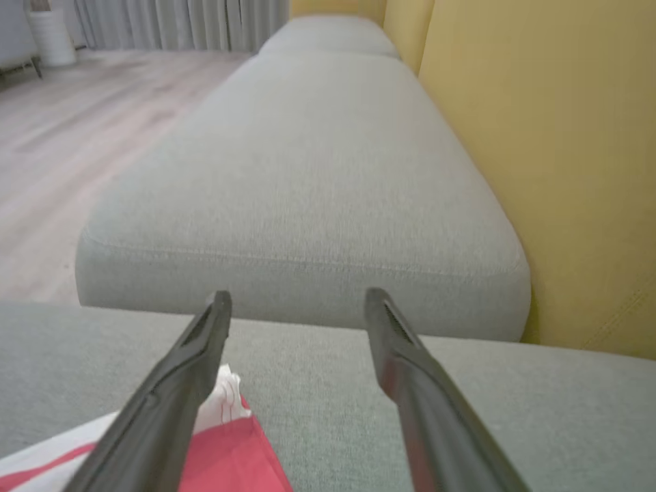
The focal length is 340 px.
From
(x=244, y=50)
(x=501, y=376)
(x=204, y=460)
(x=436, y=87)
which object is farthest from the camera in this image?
(x=244, y=50)

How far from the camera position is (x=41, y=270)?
0.758m

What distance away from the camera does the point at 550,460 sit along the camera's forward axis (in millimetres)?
182

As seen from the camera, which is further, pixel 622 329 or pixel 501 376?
pixel 622 329

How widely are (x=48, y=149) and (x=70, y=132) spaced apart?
0.173 metres

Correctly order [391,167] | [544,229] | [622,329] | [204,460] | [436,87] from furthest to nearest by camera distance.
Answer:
[436,87] > [391,167] > [544,229] > [622,329] > [204,460]

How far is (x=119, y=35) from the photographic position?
9.444 feet

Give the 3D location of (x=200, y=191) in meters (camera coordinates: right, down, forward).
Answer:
(-0.156, -0.067, 0.405)

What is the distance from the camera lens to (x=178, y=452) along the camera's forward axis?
0.199 ft

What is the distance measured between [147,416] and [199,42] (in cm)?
356.8

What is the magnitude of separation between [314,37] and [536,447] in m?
1.582

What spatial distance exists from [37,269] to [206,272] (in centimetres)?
72.2

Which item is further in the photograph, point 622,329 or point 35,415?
point 622,329

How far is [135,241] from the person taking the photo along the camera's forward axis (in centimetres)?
35.6

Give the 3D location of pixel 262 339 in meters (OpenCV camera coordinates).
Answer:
(-0.048, 0.068, 0.238)

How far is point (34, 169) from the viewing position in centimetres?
115.2

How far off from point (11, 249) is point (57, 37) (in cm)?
237.9

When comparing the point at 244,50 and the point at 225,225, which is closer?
the point at 225,225

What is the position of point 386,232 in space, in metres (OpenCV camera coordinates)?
(0.063, -0.014, 0.379)

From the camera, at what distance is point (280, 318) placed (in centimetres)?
36.1

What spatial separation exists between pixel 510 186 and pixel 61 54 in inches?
124.90

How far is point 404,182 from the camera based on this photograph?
45.2 centimetres

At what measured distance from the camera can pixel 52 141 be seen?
1.351 m
